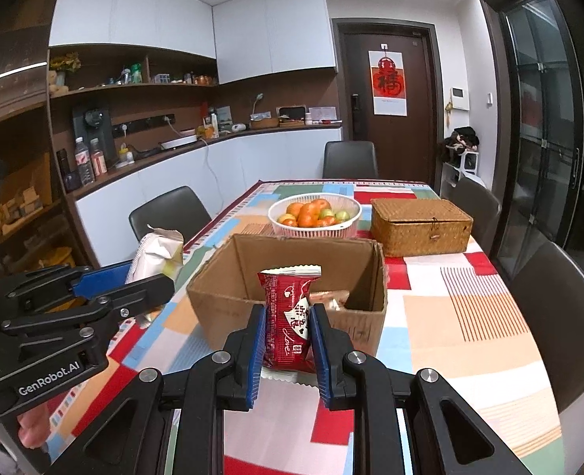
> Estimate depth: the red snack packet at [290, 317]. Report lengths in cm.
10.9 cm
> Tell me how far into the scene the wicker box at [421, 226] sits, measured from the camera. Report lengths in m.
0.508 m
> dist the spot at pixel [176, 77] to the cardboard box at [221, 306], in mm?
2153 mm
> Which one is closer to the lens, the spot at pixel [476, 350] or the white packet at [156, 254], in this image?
The white packet at [156, 254]
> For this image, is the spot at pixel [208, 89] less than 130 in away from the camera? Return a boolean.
True
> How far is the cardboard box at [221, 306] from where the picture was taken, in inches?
10.3 in
